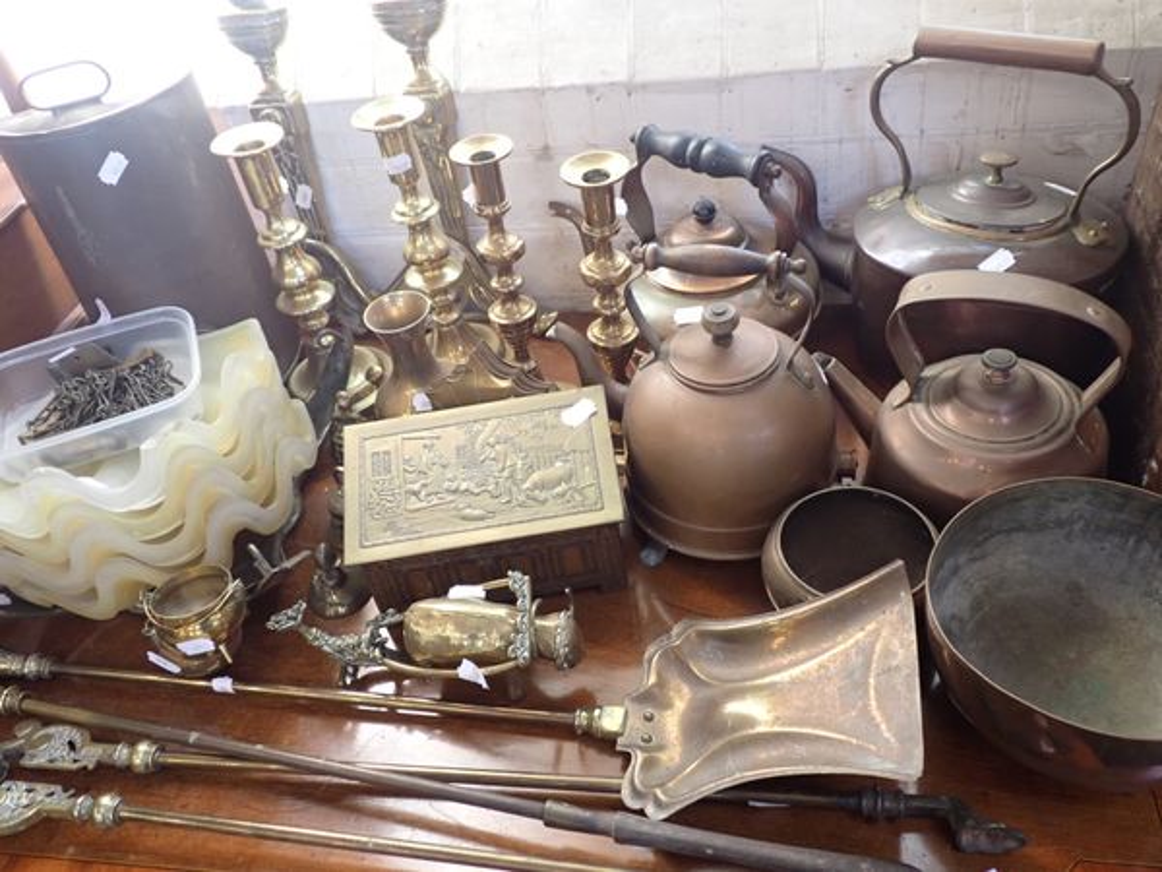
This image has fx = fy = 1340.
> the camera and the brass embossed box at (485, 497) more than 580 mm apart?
Yes
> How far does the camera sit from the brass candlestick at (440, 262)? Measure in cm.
107.8 cm
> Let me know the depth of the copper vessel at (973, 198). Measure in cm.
100.6 cm
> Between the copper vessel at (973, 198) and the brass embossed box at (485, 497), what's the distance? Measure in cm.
42.8 cm
